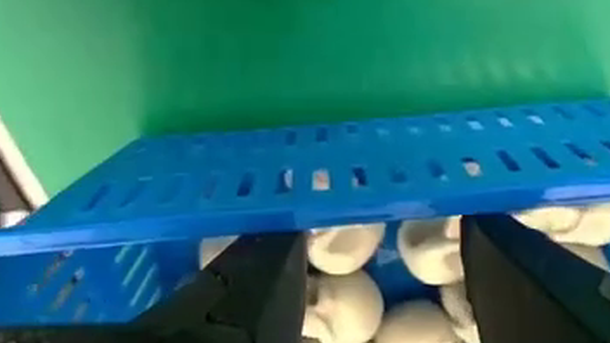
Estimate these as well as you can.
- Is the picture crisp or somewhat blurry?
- Somewhat blurry
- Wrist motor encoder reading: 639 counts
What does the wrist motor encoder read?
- 639 counts
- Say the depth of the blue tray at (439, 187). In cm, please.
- Close to 9.4 cm.
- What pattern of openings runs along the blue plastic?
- Rows of short slots
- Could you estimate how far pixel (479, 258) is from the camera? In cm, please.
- About 9.3 cm from the camera.
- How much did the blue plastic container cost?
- The photo can't tell us what the container cost.
